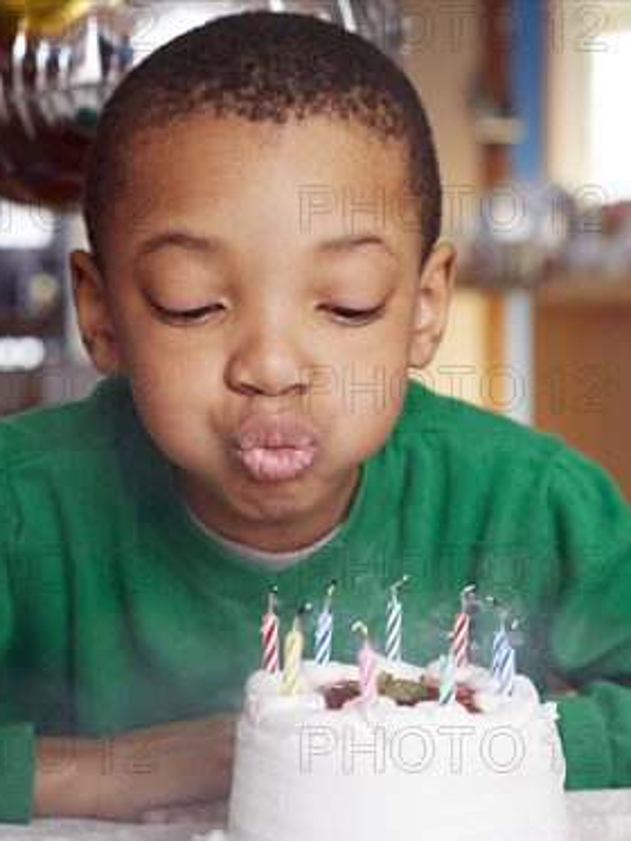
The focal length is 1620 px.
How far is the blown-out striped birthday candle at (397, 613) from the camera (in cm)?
77.8
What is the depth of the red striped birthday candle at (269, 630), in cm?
71.3
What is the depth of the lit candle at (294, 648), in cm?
69.0
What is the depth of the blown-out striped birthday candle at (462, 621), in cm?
73.2
